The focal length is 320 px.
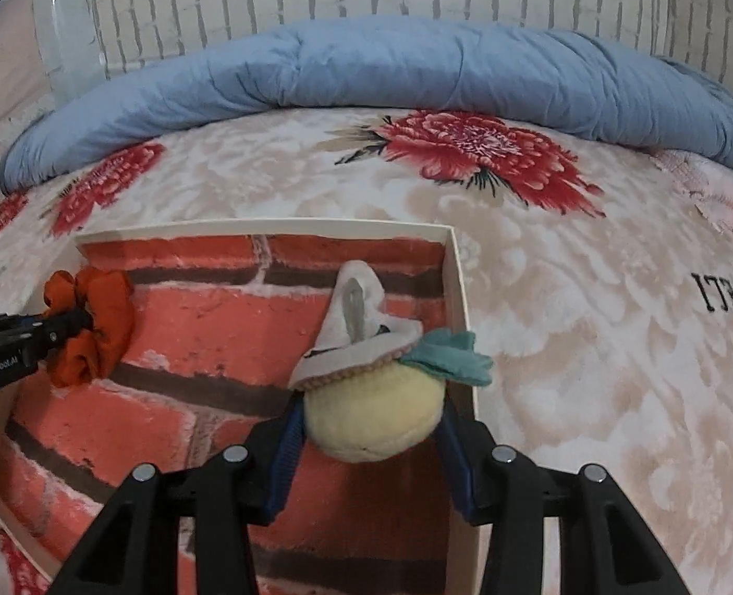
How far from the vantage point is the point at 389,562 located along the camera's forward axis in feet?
0.322

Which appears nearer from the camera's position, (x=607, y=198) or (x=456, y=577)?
(x=456, y=577)

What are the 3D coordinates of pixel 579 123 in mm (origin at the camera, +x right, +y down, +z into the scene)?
(338, -281, 372)

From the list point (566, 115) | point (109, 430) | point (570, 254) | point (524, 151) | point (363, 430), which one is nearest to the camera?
point (363, 430)

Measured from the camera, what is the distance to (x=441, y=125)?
1.226ft

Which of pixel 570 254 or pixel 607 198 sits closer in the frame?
pixel 570 254

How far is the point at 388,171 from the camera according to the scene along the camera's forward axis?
0.917ft

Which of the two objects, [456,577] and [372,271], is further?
[372,271]

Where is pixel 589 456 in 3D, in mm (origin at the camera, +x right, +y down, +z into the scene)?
(108, 76, 113)

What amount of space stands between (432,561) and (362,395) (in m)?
0.084

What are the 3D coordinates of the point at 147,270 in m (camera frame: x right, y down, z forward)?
(-0.172, -0.023, 0.210)

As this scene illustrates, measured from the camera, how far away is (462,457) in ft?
0.244

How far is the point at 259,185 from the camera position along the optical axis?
278 mm

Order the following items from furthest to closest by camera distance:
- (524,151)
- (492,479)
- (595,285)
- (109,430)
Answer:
(524,151) > (595,285) > (109,430) > (492,479)

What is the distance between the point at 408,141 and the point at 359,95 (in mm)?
150

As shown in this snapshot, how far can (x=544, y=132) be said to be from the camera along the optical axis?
384 mm

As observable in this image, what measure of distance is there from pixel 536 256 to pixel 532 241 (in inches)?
0.66

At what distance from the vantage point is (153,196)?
29.1 centimetres

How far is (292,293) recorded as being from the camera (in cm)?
19.1

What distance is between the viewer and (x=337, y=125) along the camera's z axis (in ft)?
1.250

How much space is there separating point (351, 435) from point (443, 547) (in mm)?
72

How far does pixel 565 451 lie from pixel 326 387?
0.118m

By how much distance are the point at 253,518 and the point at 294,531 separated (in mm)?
68
